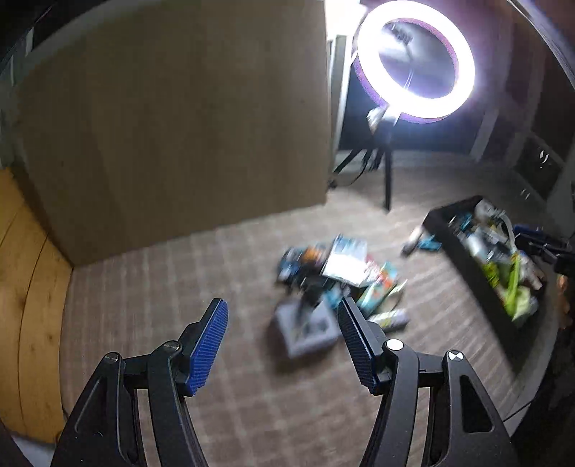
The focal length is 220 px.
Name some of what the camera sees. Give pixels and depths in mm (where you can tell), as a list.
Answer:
- large cardboard panel [173,125]: 235 mm
- black container [463,259]: 300 mm
- lit ring light [417,61]
- tripod [387,179]: 392 mm

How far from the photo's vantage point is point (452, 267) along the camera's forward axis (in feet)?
1.046

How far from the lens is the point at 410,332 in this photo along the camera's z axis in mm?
248

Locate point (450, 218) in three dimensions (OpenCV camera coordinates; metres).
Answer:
(0.370, -0.056, 0.395)

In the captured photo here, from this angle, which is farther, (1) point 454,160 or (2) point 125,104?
(1) point 454,160

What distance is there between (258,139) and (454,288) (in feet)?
1.305

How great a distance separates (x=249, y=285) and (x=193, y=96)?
0.265 metres

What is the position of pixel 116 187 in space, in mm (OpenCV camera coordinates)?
(-244, -81, 245)

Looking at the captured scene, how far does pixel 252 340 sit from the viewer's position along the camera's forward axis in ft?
0.794

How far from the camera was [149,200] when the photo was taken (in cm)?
28.3

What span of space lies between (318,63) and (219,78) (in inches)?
5.77

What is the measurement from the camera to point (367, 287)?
0.901ft

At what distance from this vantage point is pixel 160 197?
0.948 feet

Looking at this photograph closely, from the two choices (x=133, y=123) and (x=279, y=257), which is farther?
(x=279, y=257)

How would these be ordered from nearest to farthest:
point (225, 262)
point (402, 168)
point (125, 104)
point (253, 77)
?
point (125, 104)
point (253, 77)
point (225, 262)
point (402, 168)

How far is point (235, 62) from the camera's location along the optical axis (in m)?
0.209

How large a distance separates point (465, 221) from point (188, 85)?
0.594m

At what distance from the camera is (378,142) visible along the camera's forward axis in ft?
1.229
